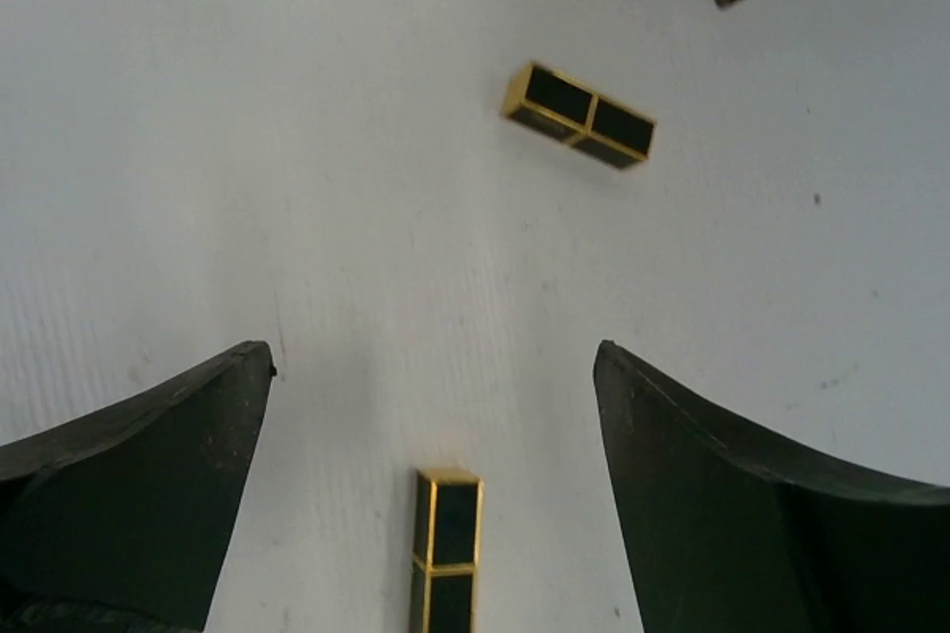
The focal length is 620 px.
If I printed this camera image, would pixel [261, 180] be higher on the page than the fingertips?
yes
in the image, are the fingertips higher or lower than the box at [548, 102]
lower
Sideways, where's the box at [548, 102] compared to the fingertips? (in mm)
48mm right
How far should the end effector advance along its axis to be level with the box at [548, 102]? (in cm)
~16.8cm
